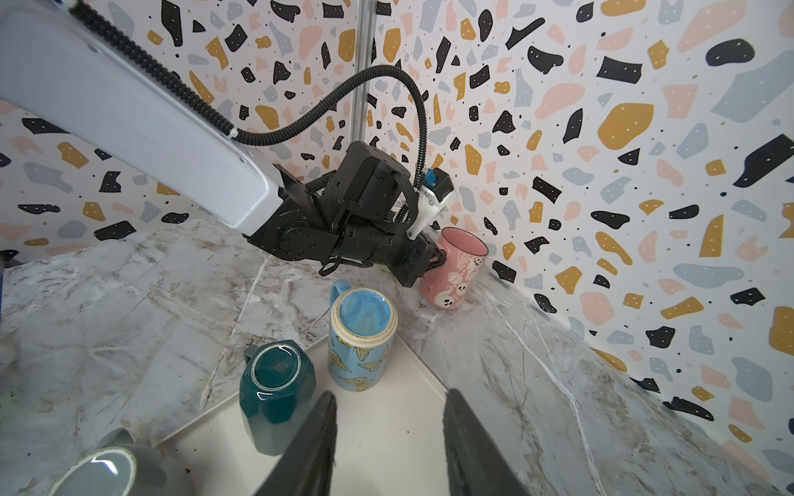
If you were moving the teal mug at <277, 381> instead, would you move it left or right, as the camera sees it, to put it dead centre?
Right.

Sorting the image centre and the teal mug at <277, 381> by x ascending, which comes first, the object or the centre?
The object.

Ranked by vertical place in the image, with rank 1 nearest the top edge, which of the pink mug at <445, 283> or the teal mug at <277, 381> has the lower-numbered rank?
The pink mug.

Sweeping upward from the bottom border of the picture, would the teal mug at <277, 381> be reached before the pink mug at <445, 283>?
Yes.

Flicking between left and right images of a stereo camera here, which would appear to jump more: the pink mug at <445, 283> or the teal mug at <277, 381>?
The teal mug.

